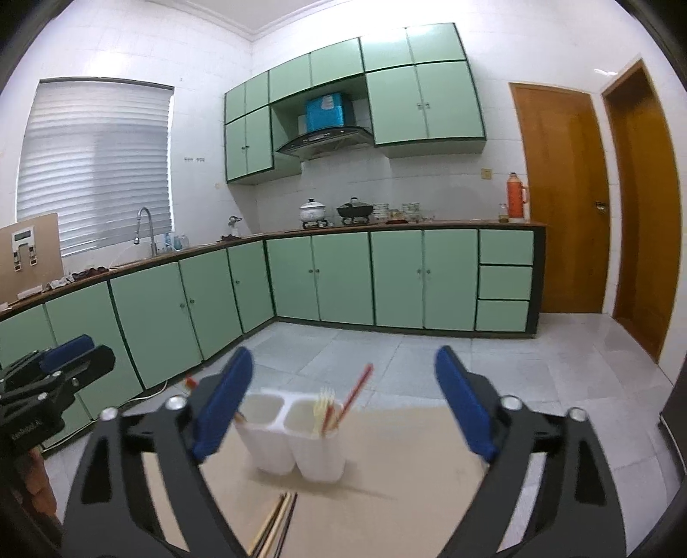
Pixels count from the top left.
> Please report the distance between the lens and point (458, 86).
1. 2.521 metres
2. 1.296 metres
2
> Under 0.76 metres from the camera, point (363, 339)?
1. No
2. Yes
1
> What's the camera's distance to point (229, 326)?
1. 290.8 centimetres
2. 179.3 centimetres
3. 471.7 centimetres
2
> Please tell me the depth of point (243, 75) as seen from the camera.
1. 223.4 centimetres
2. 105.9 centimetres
1
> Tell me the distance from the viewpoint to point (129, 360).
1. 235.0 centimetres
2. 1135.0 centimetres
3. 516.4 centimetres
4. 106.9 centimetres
4
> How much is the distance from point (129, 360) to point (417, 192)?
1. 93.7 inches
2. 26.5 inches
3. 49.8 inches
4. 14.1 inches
1
